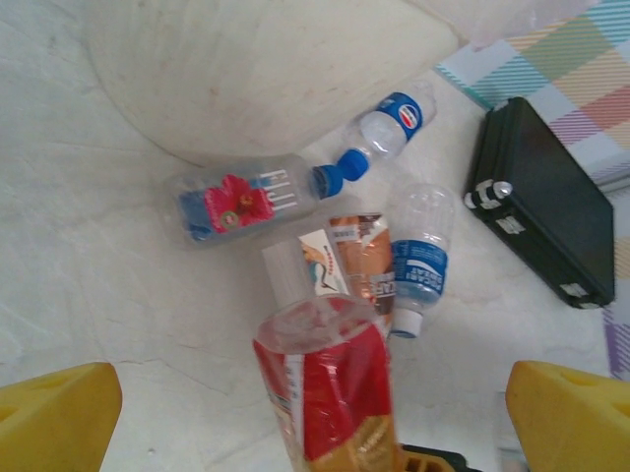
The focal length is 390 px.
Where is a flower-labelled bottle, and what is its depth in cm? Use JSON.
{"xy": [220, 206], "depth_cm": 27.6}
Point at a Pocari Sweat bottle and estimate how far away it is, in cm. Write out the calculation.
Location: (420, 218)
Endpoints: (405, 336), (425, 184)
Size in pixels = √((425 − 405)² + (336 − 184)²) = 153 px
Actual size ≈ 16.3 cm
Distance = focal length × actual size ÷ size in pixels = 390 × 16.3 ÷ 153 = 41.5 cm
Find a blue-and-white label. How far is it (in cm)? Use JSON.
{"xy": [399, 105], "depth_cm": 41.8}
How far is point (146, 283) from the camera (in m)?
0.29
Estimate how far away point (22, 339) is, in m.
0.24
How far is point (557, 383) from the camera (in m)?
0.08
